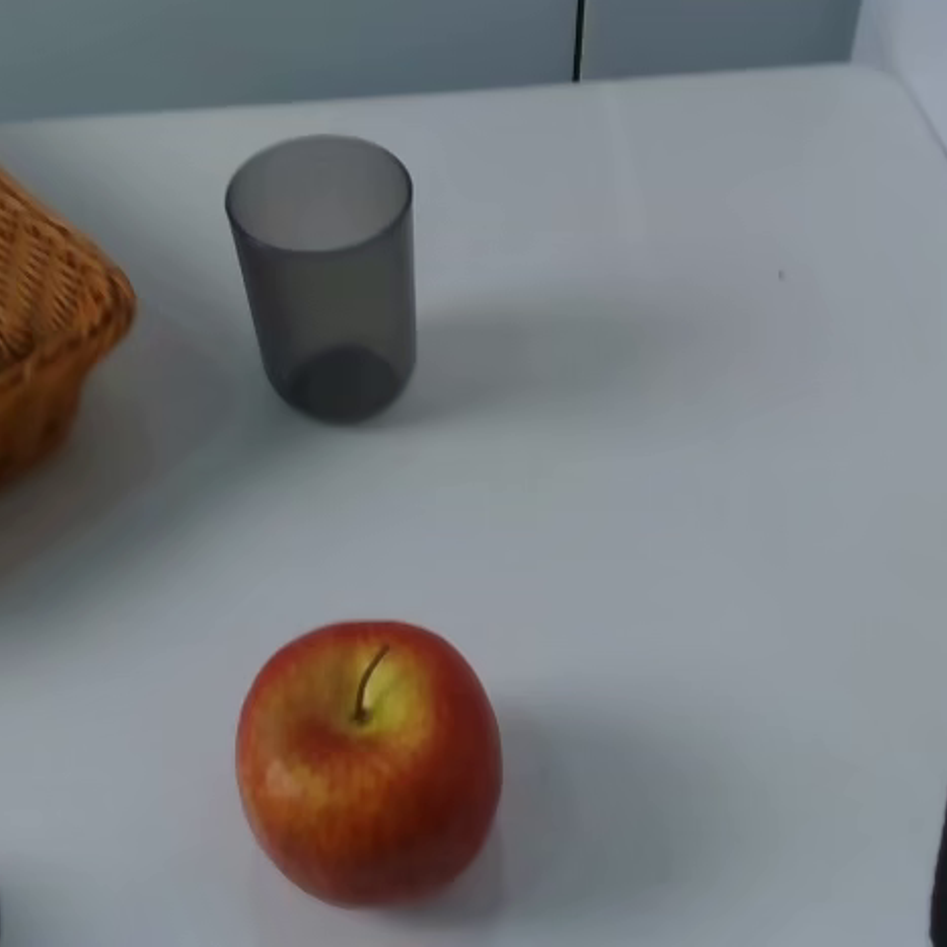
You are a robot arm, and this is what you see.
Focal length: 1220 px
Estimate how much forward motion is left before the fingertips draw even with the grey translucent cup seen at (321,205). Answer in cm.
Approximately 40.1 centimetres.
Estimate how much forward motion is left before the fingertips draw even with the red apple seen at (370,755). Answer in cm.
Approximately 18.2 centimetres.
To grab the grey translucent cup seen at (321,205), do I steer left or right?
I'm going with left.
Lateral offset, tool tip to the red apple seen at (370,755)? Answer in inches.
My estimate is 0.7 inches to the left.
